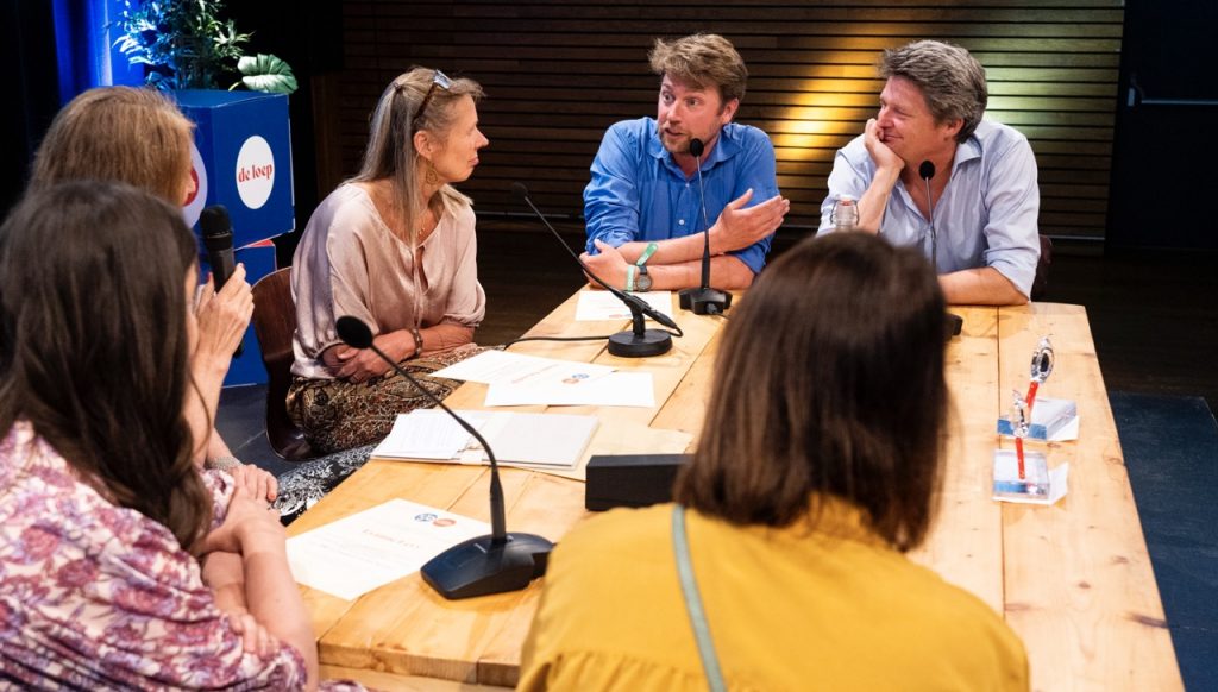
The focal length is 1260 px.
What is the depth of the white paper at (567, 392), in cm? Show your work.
Edge pixels: (487, 390), (654, 389)
Physical span ≈ 33.9 cm
Apparent span = √((654 - 487)² + (390 - 389)²) = 167 px
Depth = focal length · physical span / apparent span = 1260 · 33.9 / 167 = 255.8 cm
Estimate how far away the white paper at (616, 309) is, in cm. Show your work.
Edge pixels: (576, 305), (672, 305)
Physical span ≈ 25.4 cm
Apparent span = 672 - 576 = 96 px
Depth = focal length · physical span / apparent span = 1260 · 25.4 / 96 = 333.4 cm
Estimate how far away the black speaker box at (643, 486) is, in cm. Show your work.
Edge pixels: (586, 464), (686, 463)
Physical span ≈ 15.4 cm
Apparent span = √((686 - 586)² + (464 - 463)²) = 100 px
Depth = focal length · physical span / apparent span = 1260 · 15.4 / 100 = 194.0 cm
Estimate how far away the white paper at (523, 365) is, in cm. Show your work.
Edge pixels: (438, 370), (614, 369)
Physical span ≈ 38.1 cm
Apparent span = √((614 - 438)² + (370 - 369)²) = 176 px
Depth = focal length · physical span / apparent span = 1260 · 38.1 / 176 = 272.8 cm
